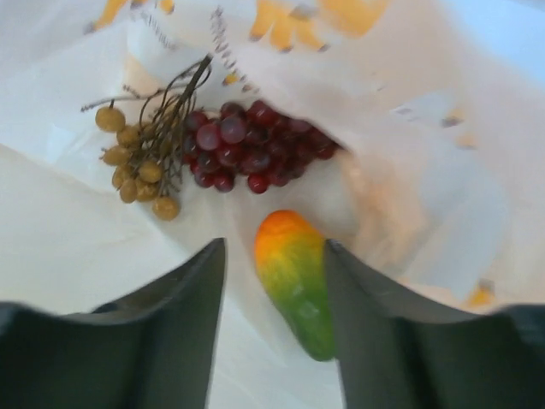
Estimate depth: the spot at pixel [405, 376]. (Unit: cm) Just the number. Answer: 6.0
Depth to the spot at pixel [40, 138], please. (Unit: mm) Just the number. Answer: 394
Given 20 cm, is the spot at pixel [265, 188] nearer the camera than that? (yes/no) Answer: no
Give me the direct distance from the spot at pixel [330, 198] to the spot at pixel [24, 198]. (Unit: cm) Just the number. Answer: 35.4
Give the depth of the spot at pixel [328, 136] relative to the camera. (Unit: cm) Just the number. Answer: 27.9
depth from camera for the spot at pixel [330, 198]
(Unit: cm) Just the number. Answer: 30.0
